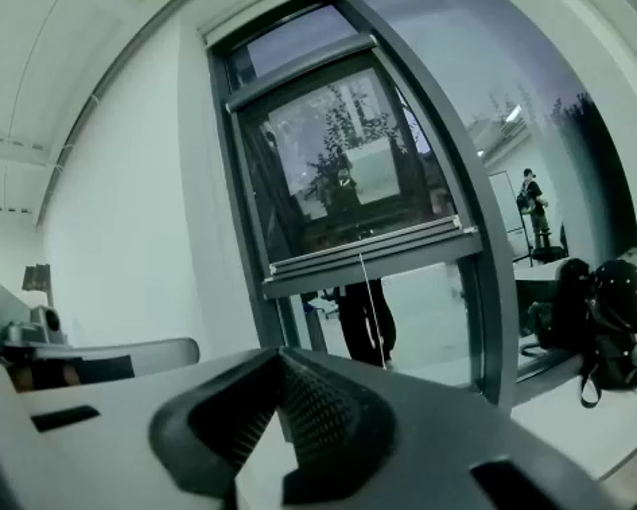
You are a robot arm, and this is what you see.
How far from pixel x=148, y=156 is the bar near x=361, y=246? Give it in inches. Round it. Answer: 32 inches
Estimate the distance that separates pixel x=225, y=69 and pixel x=317, y=226. Give it in inches. Round it. Answer: 44 inches
Which object lies further away from the lens, pixel x=224, y=249 or pixel x=249, y=211? Answer: Pixel x=249, y=211
depth of the bar near x=361, y=246
Give it in inches. Round it. Answer: 26 inches
Measure pixel x=224, y=249 to pixel x=376, y=299, straight line. Give it in inches. Round it. Answer: 22 inches
